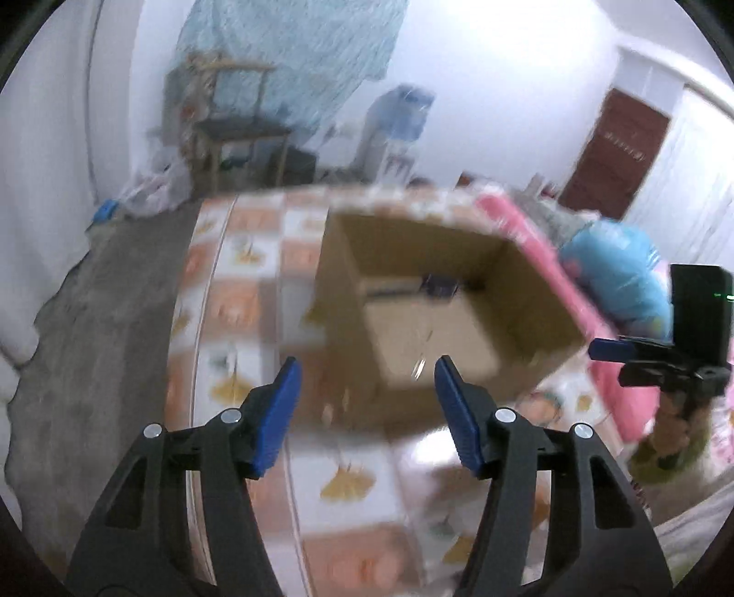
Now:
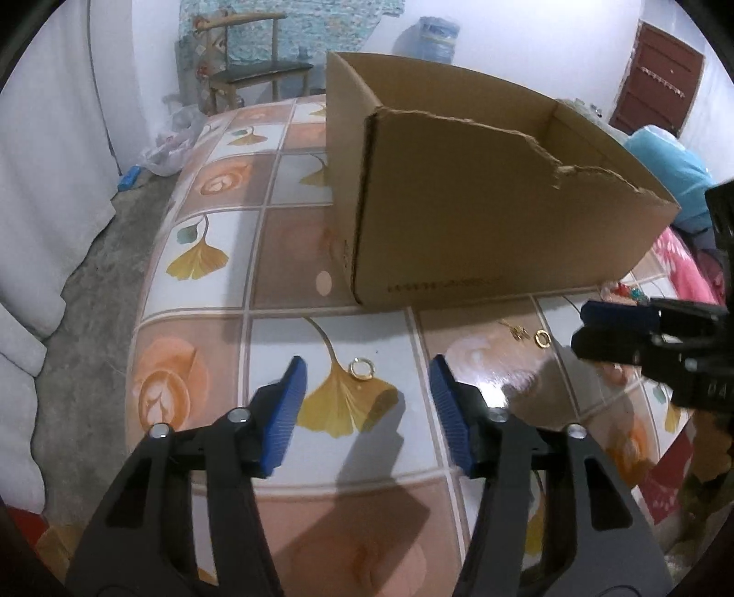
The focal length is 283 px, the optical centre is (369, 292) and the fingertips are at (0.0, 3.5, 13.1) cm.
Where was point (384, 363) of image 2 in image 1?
[368, 465]
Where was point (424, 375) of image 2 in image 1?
[392, 469]
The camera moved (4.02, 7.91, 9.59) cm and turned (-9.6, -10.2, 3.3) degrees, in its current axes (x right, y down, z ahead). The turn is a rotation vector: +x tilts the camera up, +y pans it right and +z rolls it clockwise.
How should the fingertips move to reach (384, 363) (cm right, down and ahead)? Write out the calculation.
Match in image 1: (368, 465)
Lens distortion: too large to triangulate
Estimated depth: about 14.6 cm
Right of the camera = (x - centre x) * depth / focal length = (384 - 369) * 14.6 / 283 = 0.8 cm
Down from the camera = (y - centre y) * depth / focal length = (363 - 292) * 14.6 / 283 = 3.7 cm
Offset = (right, down, depth) - fingertips = (0.8, 3.7, 14.6) - (0.0, 3.5, 13.1) = (0.8, 0.2, 1.5) cm
Between the fingers? maybe
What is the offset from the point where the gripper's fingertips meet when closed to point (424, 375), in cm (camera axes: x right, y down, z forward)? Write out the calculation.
Match in image 1: (392, 469)
Lens distortion: too large to triangulate
Estimated depth: about 14.4 cm
Right of the camera: about 2.9 cm
Down from the camera: about 4.4 cm
Offset = (right, down, depth) - fingertips = (2.9, 4.4, 14.4) - (0.0, 3.5, 13.1) = (2.9, 0.9, 1.3) cm
Between the fingers? maybe
